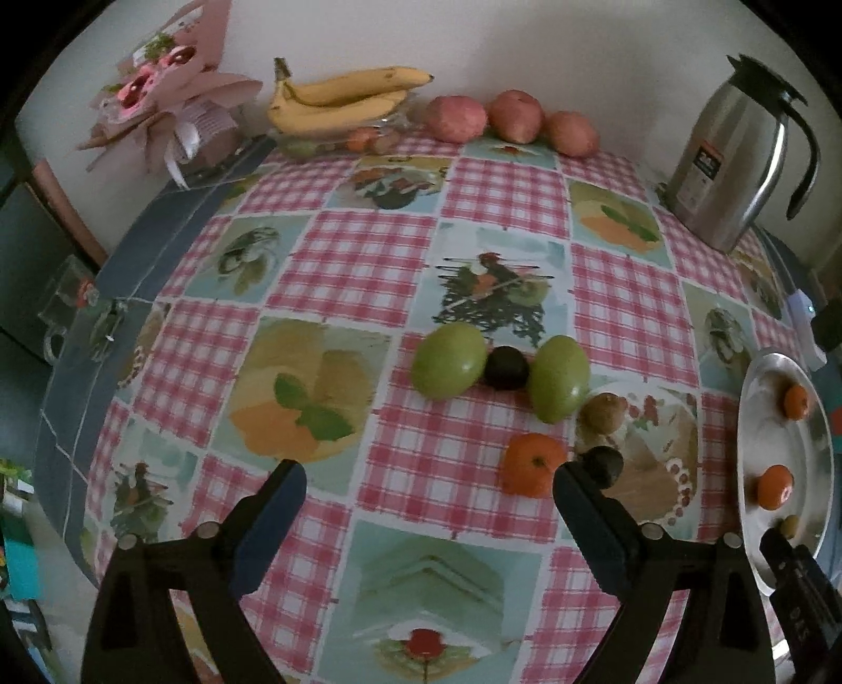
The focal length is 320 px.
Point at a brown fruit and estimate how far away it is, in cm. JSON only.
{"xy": [603, 414], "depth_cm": 17.9}
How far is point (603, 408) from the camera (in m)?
0.180
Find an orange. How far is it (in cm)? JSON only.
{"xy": [533, 456], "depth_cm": 16.3}
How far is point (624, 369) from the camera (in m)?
0.210
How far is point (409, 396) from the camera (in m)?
0.210
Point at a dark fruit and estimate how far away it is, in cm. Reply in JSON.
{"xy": [507, 366], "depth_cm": 19.4}
